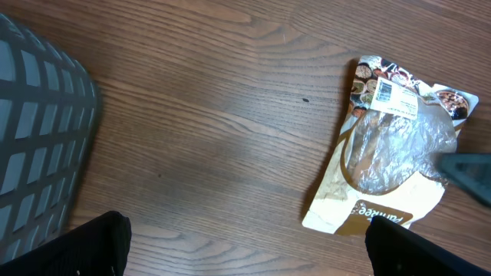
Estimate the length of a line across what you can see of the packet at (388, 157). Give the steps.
True size ~ 12.0 cm
Edges: (338, 140), (441, 176)
Size in the image = sqrt((441 - 338)**2 + (176 - 140)**2) = 109 px
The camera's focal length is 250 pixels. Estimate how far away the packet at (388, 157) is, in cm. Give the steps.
Depth = focal length * true size / size in the image = 250 * 12.0 / 109 = 27.5 cm
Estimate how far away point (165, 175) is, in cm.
30.7
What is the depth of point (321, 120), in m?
0.320
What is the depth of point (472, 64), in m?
0.334
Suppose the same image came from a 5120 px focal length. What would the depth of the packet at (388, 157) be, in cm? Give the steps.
Depth = focal length * true size / size in the image = 5120 * 12.0 / 109 = 563.7 cm
